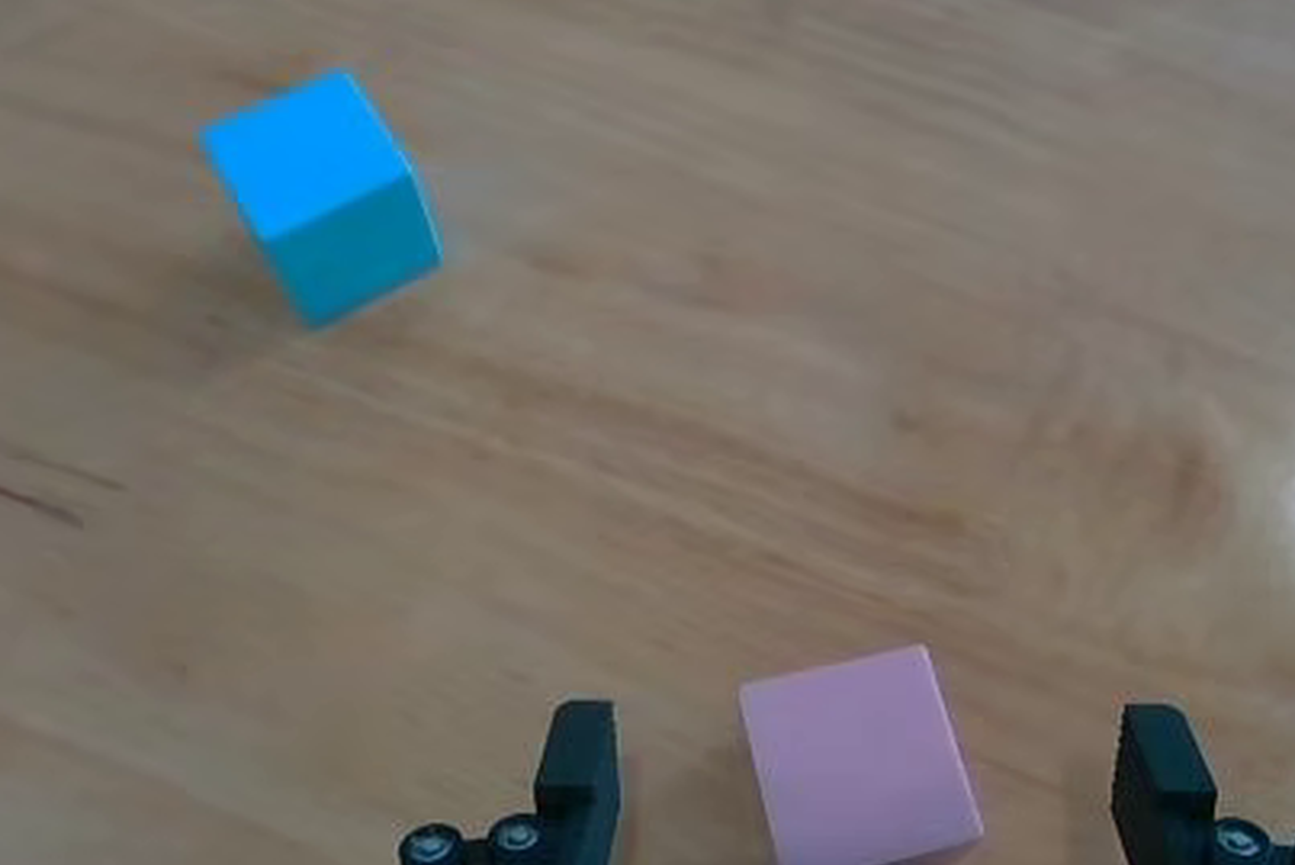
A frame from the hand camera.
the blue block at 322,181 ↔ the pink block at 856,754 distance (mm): 140
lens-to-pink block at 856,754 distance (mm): 186
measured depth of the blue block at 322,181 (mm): 231
